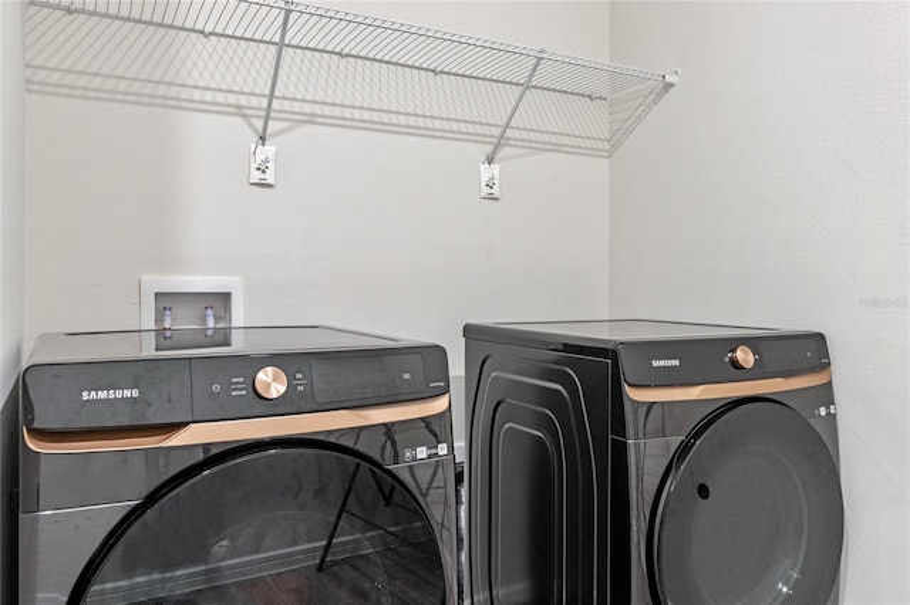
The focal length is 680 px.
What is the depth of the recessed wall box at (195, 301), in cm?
164.3
